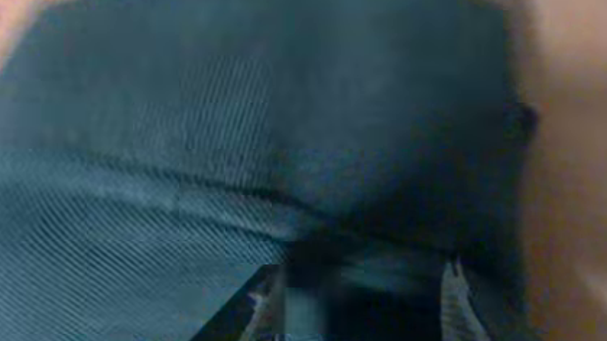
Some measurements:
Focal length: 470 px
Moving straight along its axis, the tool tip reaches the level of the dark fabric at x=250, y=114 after 0.049 m.
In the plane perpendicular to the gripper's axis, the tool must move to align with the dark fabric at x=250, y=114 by 0.031 m to the left and 0.020 m up.
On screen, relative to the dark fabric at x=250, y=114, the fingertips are lower.
